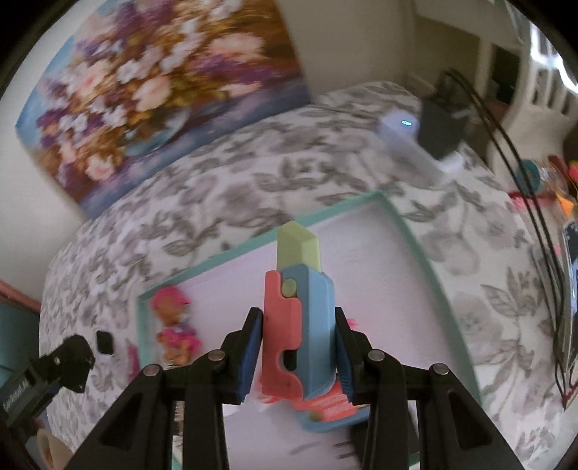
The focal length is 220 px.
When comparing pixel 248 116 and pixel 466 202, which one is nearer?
pixel 466 202

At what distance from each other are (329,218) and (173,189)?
26.7 cm

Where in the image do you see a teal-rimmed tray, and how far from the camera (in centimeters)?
(408,231), 16.7 centimeters

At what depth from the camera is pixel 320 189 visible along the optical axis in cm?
23.9

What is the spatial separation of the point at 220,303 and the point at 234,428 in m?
0.128

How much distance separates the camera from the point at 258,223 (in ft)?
0.788

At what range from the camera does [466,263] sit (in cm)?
16.6

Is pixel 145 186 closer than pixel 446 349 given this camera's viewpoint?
No

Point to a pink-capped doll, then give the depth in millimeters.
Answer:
(173,325), 186 millimeters

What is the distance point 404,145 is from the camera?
21.6cm

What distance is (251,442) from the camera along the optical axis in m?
0.148

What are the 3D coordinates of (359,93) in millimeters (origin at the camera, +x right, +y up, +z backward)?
(120, 290, -309)

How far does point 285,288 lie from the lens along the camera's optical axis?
0.109 metres

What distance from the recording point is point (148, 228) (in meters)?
0.296

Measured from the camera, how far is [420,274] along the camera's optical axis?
167 mm

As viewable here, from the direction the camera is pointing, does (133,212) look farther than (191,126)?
Yes

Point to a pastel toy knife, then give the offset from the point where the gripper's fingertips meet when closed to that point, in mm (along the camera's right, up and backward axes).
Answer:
(300, 307), offset (3, 11, 24)

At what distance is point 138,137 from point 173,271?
0.906ft

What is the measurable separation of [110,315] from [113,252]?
11.9 centimetres

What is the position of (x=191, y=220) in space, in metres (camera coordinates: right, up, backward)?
(-0.135, 0.045, -0.272)
